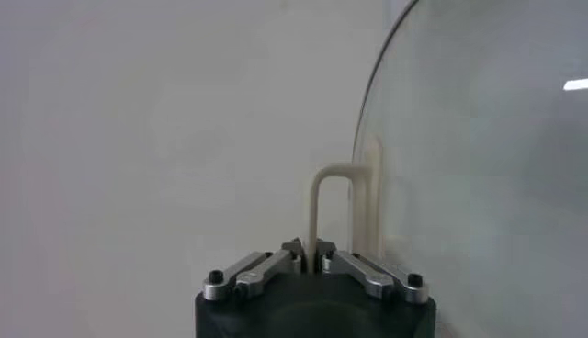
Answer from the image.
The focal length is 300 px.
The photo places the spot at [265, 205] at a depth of 0.524 m.
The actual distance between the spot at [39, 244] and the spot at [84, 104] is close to 0.279 m.
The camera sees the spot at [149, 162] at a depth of 0.543 m.
